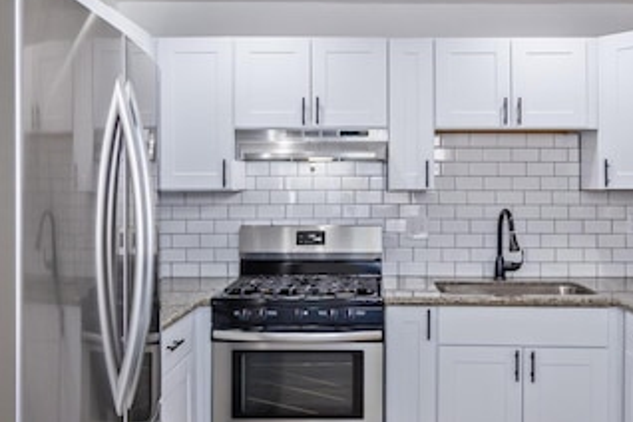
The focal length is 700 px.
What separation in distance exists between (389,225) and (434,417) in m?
1.07

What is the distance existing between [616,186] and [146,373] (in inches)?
102

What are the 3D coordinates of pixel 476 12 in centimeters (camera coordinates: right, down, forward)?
(91, -113, 387)

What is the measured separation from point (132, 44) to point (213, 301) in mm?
1723

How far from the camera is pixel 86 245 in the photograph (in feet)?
4.91

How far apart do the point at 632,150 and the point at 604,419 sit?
1304 mm

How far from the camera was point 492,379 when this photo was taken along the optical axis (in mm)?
3287

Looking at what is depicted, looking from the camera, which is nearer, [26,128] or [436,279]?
[26,128]

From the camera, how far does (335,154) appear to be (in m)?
3.67

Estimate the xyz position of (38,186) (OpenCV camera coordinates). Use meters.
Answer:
(-0.50, -0.05, 1.31)

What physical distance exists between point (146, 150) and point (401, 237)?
7.54 feet

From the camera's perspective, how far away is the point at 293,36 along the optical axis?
3.79 m

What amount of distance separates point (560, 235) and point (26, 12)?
10.6 ft

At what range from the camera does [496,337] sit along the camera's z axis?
10.7 ft

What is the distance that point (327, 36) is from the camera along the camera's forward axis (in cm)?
377

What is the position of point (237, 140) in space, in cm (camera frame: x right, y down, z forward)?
(-41, -38, 372)

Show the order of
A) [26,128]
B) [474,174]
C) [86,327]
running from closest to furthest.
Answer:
[26,128] < [86,327] < [474,174]

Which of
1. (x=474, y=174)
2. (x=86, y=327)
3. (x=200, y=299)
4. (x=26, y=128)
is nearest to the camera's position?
(x=26, y=128)

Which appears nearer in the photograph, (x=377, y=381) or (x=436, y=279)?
(x=377, y=381)

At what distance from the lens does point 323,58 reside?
361 centimetres

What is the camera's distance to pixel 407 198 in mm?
3889

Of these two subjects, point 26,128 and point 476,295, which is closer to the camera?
point 26,128

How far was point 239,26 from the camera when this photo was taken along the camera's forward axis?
3963 mm
